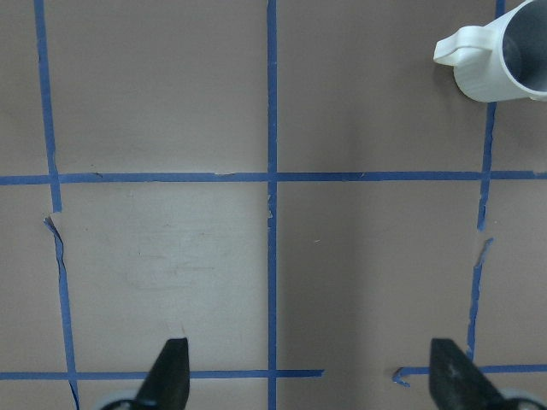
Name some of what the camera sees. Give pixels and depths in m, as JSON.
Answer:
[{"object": "cup", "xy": [494, 70], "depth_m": 0.345}]

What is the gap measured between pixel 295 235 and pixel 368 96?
171mm

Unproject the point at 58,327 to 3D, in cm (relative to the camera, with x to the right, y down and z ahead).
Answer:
(-25.4, 14.2, 46.3)

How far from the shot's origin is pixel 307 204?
0.444 metres

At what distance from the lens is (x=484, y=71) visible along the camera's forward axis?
361 mm

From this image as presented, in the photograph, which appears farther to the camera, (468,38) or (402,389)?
(402,389)

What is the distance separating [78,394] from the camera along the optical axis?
47.8cm

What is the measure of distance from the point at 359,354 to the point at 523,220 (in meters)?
0.245

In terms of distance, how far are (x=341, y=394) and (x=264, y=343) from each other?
0.116 metres

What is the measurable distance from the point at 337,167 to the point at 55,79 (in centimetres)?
31.4

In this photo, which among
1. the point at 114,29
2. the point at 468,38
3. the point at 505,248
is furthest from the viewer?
the point at 505,248

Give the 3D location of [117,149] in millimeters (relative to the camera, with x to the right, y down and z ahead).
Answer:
(-172, -62, 430)

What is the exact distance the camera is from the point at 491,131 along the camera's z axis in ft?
1.427

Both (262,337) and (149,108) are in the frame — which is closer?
(149,108)

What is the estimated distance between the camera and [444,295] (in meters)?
0.465

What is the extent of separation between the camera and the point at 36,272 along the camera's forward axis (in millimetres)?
451

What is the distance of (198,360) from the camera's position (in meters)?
0.473

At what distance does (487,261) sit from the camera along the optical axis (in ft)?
1.507
